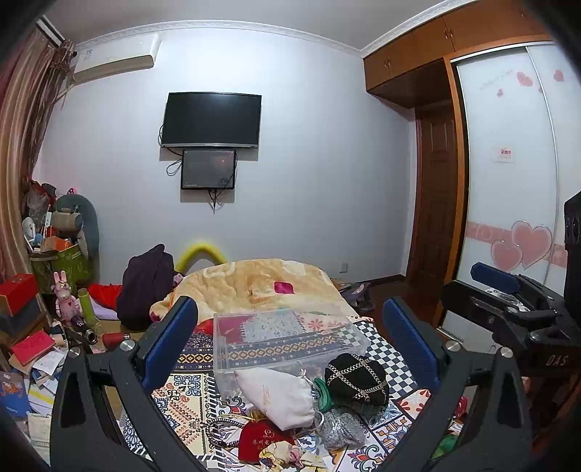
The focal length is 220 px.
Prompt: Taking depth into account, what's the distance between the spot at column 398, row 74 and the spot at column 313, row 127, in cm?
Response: 95.9 centimetres

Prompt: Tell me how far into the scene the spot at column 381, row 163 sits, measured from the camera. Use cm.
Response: 207.3 centimetres

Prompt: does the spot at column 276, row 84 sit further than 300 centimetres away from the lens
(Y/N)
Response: N

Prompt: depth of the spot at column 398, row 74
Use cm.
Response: 141.6 centimetres

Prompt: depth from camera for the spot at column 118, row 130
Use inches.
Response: 47.8 inches

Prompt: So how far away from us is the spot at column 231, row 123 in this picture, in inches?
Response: 58.0 inches

